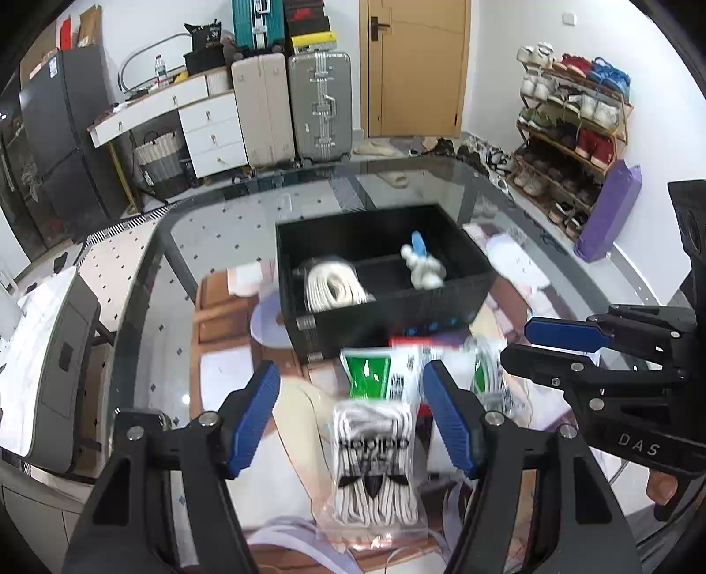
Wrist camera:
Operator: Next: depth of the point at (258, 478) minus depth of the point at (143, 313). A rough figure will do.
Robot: approximately -14 cm
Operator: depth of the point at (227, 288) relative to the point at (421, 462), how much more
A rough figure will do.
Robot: approximately 12 cm
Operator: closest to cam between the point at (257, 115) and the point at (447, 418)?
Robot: the point at (447, 418)
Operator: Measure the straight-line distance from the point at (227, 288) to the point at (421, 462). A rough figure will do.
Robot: approximately 27 cm
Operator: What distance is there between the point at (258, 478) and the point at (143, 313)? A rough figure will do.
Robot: approximately 29 cm
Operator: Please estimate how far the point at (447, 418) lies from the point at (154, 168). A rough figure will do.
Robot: approximately 197 cm
